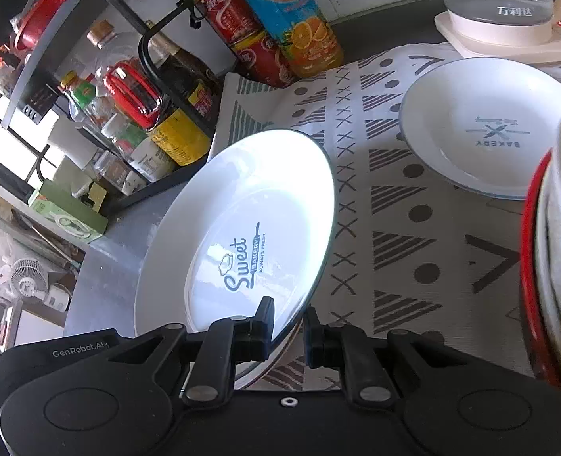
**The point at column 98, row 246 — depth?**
0.497 metres

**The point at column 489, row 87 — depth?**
0.205 metres

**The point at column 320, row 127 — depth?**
0.310 metres

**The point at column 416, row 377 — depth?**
0.058 metres

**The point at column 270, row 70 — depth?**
0.391 metres

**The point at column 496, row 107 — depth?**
0.200 metres

